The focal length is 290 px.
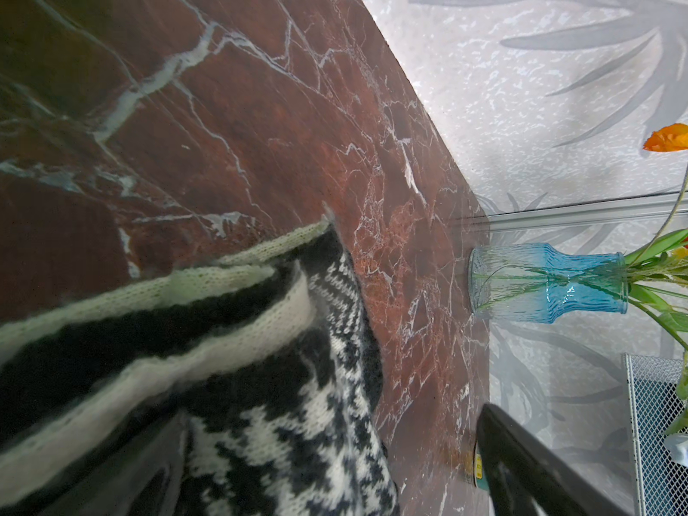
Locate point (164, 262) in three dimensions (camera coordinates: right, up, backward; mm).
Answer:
(-74, -2, -116)

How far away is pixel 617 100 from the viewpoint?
0.390 metres

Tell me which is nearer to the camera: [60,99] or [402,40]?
[60,99]

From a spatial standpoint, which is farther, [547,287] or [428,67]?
[547,287]

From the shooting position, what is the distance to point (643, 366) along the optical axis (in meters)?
0.483

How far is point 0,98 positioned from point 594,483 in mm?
867

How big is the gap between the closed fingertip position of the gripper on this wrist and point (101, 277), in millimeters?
93

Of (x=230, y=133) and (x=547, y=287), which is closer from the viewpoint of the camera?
(x=230, y=133)

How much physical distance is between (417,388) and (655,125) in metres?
0.480

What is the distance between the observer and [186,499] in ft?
0.309

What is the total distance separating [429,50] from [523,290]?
35.4 centimetres

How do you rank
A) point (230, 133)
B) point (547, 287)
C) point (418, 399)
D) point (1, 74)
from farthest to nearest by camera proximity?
point (547, 287), point (418, 399), point (230, 133), point (1, 74)

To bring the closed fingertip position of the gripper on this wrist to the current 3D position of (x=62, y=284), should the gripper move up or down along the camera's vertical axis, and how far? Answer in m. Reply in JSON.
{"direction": "up", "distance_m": 0.042}

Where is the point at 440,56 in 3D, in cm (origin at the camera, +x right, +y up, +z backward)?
(11.3, 22.2, -34.4)

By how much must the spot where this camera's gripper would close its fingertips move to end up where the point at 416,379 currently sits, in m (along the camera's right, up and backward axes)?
(0.082, -0.074, -0.223)

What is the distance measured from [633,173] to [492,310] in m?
0.342

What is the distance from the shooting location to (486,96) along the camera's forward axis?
39.6 cm

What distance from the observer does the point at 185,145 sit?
12.5cm

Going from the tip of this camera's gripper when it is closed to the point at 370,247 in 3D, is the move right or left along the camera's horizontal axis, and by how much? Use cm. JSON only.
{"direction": "right", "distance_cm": 2.7}

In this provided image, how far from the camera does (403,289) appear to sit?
0.300m

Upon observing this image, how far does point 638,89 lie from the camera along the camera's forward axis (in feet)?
1.217

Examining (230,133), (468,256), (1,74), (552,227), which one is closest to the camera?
(1,74)

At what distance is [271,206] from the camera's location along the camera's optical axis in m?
0.164

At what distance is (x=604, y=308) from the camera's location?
43.1 cm

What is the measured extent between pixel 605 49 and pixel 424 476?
48.0 centimetres

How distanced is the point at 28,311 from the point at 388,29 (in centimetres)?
36.6

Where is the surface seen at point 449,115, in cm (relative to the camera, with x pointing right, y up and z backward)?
(15.5, 19.7, -43.2)
